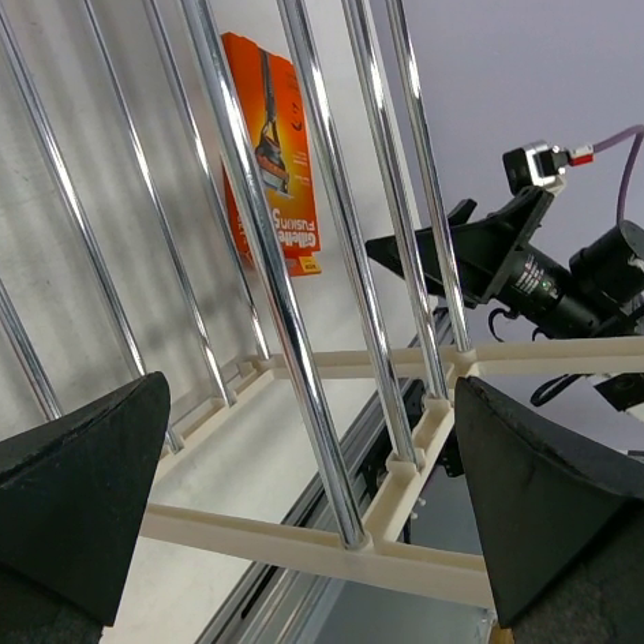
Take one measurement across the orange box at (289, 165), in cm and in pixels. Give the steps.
Real size ≈ 20.5 cm
Endpoints: (254, 42), (320, 272)
Size in the image = √((320 − 254)² + (272 − 42)²) = 239 px
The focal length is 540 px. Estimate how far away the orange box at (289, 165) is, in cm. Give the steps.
Depth = focal length × real size / size in the image = 540 × 20.5 / 239 = 46.3 cm
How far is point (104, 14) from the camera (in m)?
0.35
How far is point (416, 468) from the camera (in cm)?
22.8
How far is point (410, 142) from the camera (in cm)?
81.3
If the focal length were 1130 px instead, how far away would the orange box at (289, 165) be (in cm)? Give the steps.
Depth = focal length × real size / size in the image = 1130 × 20.5 / 239 = 96.9 cm
